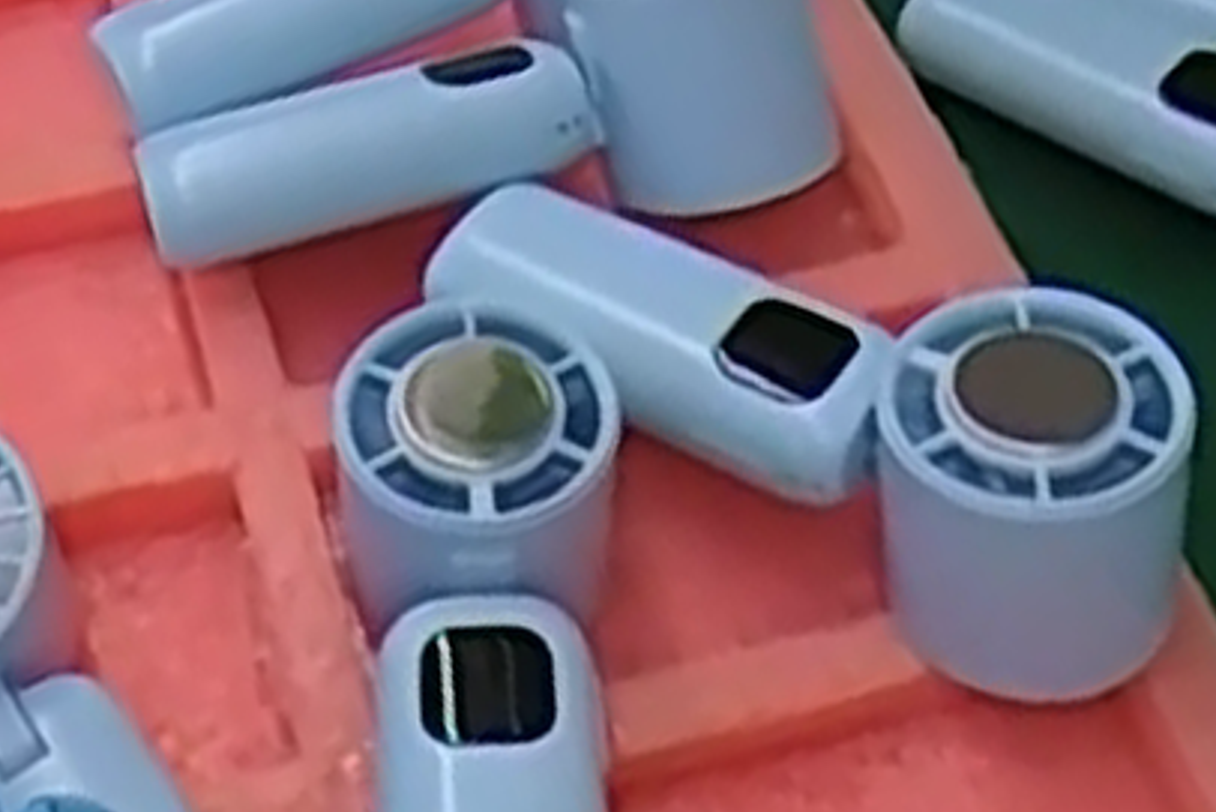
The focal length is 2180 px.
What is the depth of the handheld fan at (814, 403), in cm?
41.9
